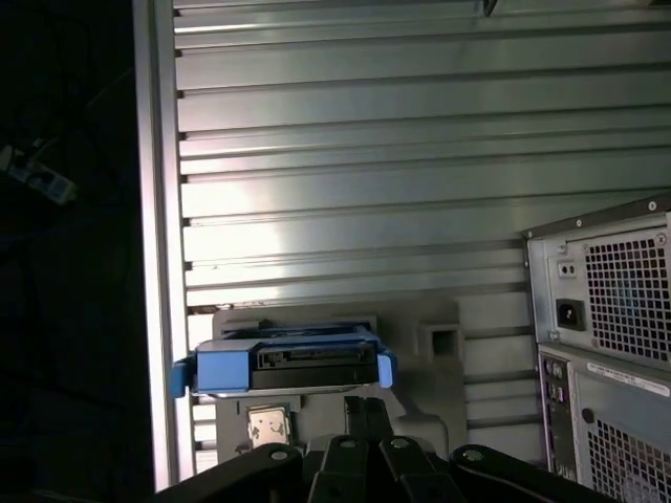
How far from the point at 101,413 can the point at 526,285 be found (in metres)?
1.207

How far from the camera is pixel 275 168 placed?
1.239 ft

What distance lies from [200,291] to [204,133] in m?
0.145

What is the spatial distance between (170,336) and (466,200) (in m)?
0.295

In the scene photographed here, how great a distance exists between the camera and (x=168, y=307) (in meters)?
0.372

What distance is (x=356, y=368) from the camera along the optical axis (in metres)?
0.215

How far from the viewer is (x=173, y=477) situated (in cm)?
35.9

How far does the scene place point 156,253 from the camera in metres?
0.369

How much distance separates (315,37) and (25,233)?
3.823ft

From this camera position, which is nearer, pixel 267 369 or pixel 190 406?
pixel 267 369

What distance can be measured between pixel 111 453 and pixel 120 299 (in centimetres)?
43.1

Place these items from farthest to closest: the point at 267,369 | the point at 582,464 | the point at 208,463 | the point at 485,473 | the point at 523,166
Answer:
the point at 523,166 → the point at 208,463 → the point at 582,464 → the point at 267,369 → the point at 485,473

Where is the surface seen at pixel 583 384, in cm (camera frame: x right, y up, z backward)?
(18.1, -9.3, -30.0)

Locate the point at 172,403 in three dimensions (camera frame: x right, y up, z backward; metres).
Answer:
(-0.145, -0.131, -0.366)

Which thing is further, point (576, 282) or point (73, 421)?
point (73, 421)

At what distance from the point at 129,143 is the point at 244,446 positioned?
111.5 centimetres

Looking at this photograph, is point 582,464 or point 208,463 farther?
point 208,463

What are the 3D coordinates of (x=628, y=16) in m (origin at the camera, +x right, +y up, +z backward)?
(0.281, 0.231, -0.394)

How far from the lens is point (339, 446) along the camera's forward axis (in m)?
0.108

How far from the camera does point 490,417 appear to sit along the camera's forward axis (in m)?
0.369

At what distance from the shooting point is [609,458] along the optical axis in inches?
10.88

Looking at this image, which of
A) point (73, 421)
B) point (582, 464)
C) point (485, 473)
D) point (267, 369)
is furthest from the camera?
point (73, 421)

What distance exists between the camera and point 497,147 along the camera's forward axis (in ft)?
1.259
